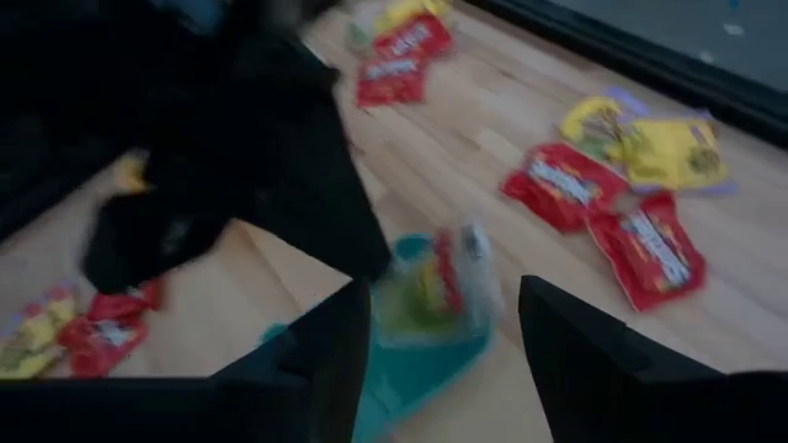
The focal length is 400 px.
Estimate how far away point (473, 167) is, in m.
0.386
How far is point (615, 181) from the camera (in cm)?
32.9
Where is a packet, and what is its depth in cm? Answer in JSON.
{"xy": [642, 239], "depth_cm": 29.8}
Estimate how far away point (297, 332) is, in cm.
7.2
